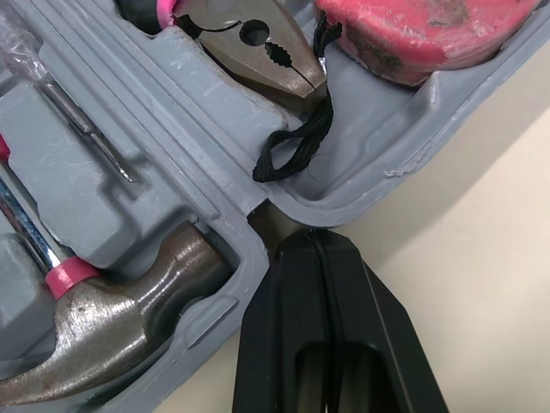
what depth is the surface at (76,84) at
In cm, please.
10.9
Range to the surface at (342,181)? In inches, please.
3.8
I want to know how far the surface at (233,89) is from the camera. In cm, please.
10.2
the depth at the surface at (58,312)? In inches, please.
3.4
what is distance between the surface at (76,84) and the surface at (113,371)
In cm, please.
8.9
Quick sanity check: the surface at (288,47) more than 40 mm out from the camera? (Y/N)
Y
